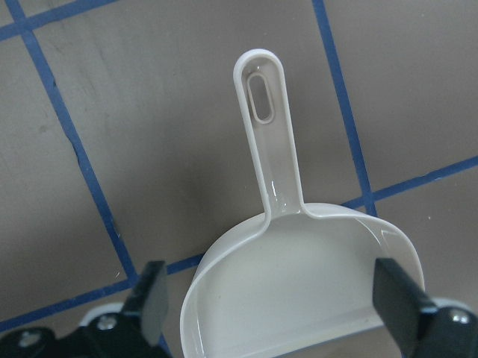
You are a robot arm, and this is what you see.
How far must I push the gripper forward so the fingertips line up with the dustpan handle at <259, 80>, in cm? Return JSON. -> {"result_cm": 17.0}
